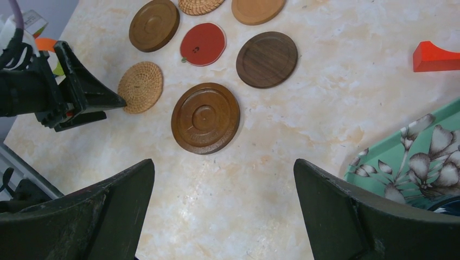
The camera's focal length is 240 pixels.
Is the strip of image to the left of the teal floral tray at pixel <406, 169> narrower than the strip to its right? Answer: no
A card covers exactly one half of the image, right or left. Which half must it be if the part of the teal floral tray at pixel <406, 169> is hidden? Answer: right
